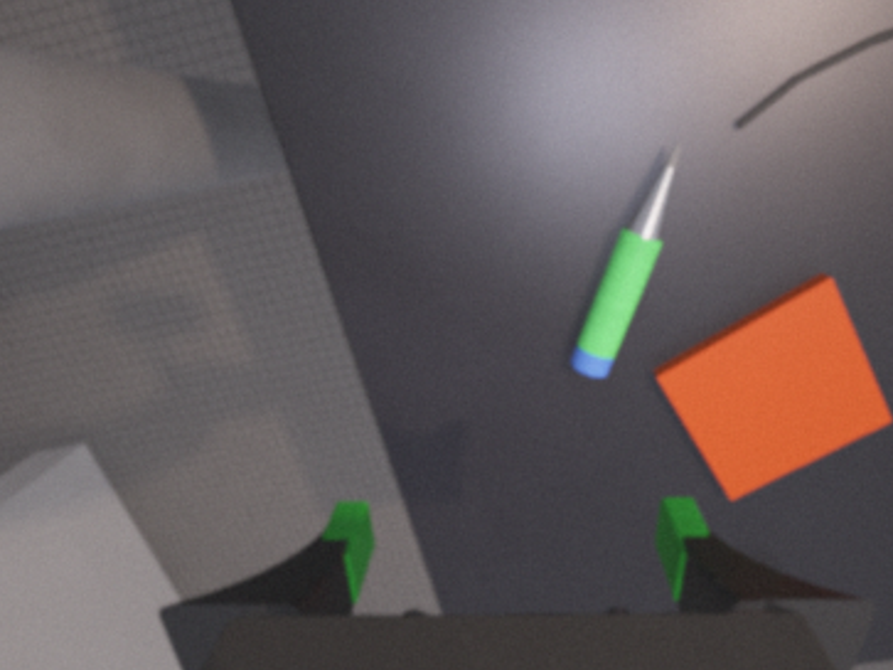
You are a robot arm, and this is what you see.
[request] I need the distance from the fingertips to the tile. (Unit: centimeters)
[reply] 18.1 centimeters
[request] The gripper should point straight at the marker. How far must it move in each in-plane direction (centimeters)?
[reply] right by 4.8 centimeters and up by 3.4 centimeters
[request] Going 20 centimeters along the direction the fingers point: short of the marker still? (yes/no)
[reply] no
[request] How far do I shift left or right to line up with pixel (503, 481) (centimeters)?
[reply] left by 0.5 centimeters
